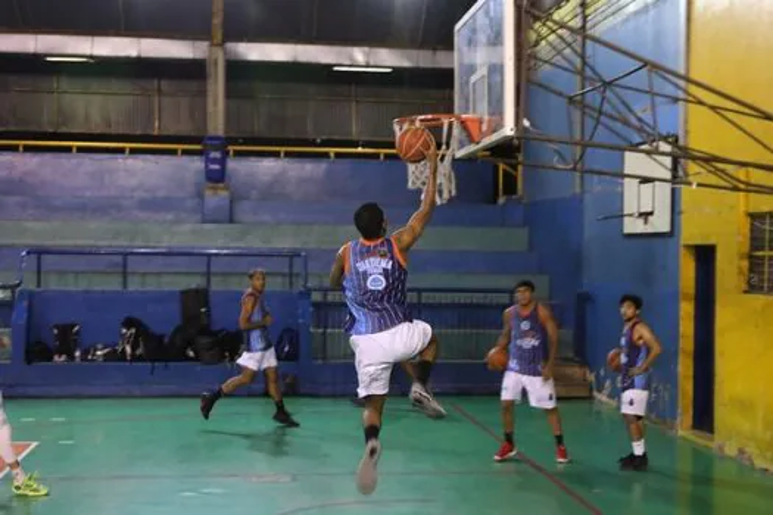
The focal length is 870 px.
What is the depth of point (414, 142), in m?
5.816
